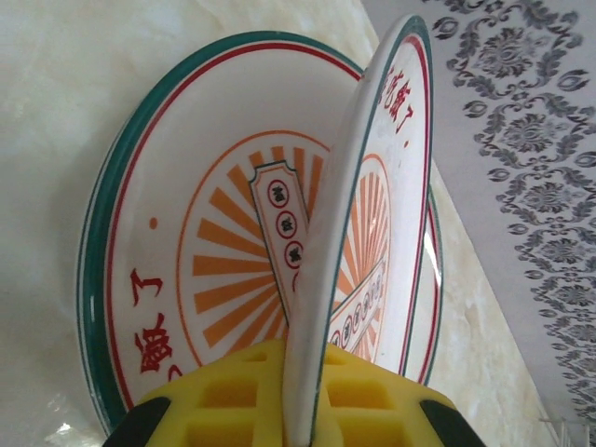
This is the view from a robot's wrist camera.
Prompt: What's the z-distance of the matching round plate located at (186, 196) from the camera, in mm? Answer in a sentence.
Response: From where the picture was taken, the matching round plate located at (186, 196) is about 128 mm away.

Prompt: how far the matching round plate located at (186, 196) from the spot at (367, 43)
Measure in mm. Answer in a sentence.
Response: From the matching round plate located at (186, 196) to the spot at (367, 43) it is 182 mm.

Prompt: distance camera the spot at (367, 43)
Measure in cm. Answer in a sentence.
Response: The spot at (367, 43) has a depth from the camera of 24.2 cm.

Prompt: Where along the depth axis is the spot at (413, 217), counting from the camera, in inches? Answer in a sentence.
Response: The spot at (413, 217) lies at roughly 7.5 in from the camera.

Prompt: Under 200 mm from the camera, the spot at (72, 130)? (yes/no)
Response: Yes

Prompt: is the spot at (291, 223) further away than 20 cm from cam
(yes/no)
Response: No

